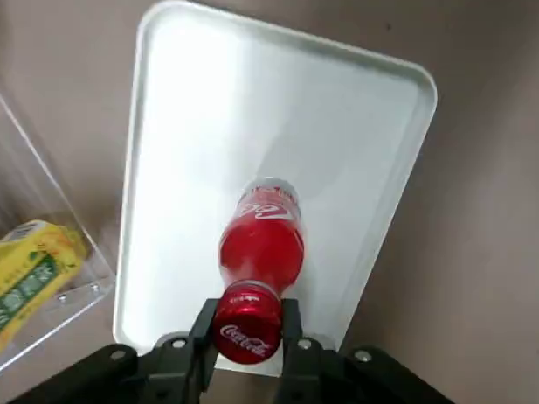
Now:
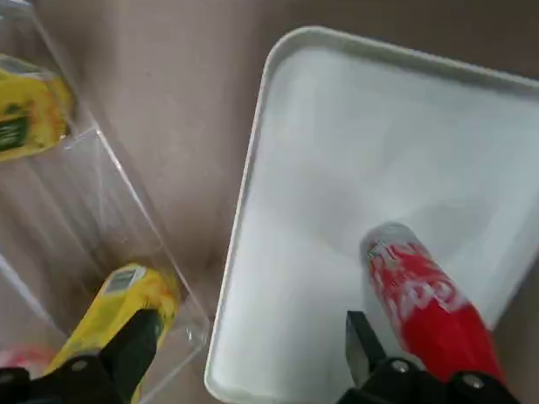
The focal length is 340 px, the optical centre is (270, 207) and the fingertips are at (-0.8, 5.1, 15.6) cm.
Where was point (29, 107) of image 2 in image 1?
out of view
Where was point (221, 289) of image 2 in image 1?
[121, 232]
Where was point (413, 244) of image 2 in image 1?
[279, 188]
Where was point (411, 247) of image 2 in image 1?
[274, 189]
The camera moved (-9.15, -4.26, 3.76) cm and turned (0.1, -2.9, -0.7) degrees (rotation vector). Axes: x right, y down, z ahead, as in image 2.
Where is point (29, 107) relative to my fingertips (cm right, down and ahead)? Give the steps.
Match in image 1: out of view, so can't triangulate
Depth ≈ 21.7 cm
Right of the camera ≈ -15.6 cm
Down from the camera ≈ -6.4 cm
From the fingertips = (right, down, depth) - fingertips = (-15.6, -6.4, 21.7) - (-0.8, 5.1, 15.6) = (-14.8, -11.5, 6.1) cm
Would the fingertips close on that exact spot? no
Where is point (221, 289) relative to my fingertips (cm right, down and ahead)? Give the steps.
Match in image 1: (121, 232)
Lens distortion: small
Without the rotation = (121, 232) rotated by (-0.1, 2.9, 0.7) degrees = (141, 230)
Shift in x = 141 - 221 = -80 px
Pixels from centre = 141 - 270 = -129 px
Depth = (focal length · move right - pixels from centre · move ahead) / shift = (340 · (-9.15) - (-129) · 3.76) / (-80) = (-3111 - (-485.04)) / (-80) = -2625.96 / (-80) = 32.8 cm
Right of the camera = (x - centre x) · depth / focal length = (221 - 270) · 32.8 / 340 = -4.7 cm
Down from the camera = (y - centre y) · depth / focal length = (289 - 207) · 32.8 / 340 = 7.9 cm
From the fingertips = (right, down, depth) - fingertips = (-4.7, 7.9, 32.8) - (-0.8, 5.1, 15.6) = (-3.9, 2.8, 17.2) cm
Would the fingertips close on that exact spot? no
